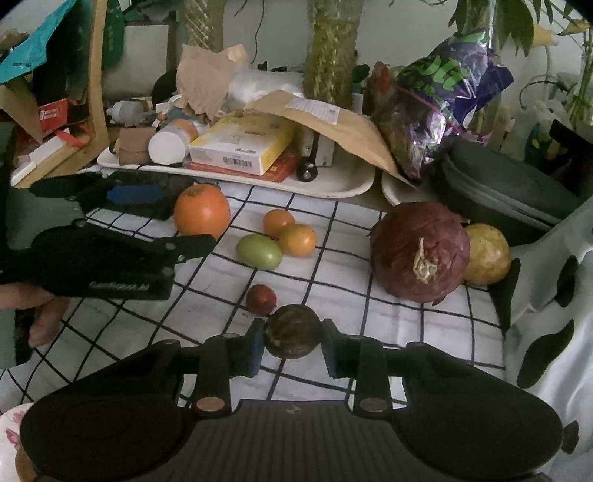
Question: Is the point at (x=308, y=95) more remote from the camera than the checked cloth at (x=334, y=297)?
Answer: yep

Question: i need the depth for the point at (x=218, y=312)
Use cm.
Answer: 19.8 centimetres

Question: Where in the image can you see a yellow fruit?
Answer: (x=489, y=254)

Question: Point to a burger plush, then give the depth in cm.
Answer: not in this picture

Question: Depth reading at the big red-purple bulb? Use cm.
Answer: 16.2 centimetres

